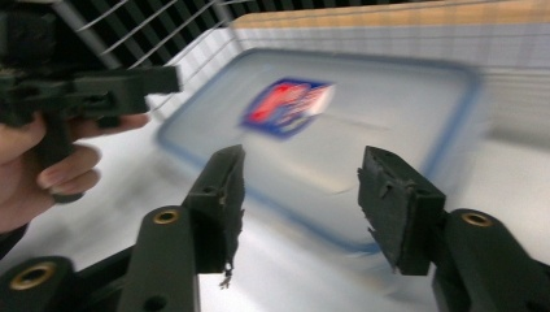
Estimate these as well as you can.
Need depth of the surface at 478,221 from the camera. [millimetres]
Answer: 66 mm
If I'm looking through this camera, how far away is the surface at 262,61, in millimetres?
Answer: 376 mm
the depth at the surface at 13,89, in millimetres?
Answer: 165 mm
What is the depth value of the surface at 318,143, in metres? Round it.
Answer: 0.25 m
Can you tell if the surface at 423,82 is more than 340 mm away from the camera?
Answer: no
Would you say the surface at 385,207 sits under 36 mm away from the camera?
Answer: no
